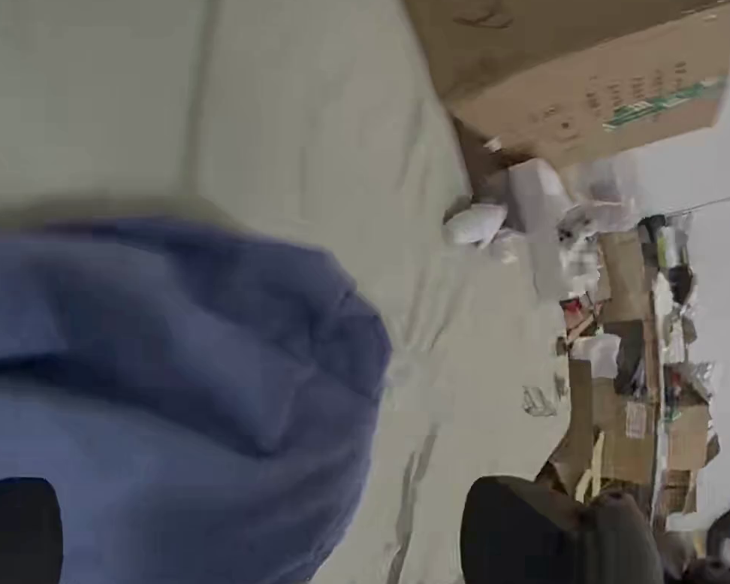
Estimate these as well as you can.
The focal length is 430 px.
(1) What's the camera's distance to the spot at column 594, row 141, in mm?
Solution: Around 790 mm
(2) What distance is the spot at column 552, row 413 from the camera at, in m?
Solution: Around 0.805 m
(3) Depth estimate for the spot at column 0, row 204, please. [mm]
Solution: Around 139 mm
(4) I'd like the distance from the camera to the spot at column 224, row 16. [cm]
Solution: Around 27.0 cm
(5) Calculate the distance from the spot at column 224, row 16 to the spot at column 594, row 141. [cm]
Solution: Around 78.9 cm
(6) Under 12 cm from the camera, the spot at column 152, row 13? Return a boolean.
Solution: False
